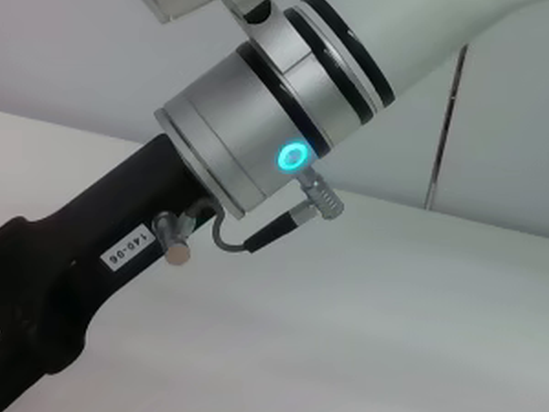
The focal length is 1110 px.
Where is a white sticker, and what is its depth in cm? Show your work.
Location: (139, 238)
Edge pixels: (108, 264), (149, 231)
Size in pixels = sqrt((149 - 108)**2 + (264 - 231)**2) = 53 px
Actual size ~ 2.0 cm
Distance = focal length * actual size / size in pixels = 1110 * 2.0 / 53 = 41.9 cm
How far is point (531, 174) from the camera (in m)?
0.82
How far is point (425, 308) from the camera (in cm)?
66.4
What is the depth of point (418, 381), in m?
0.58
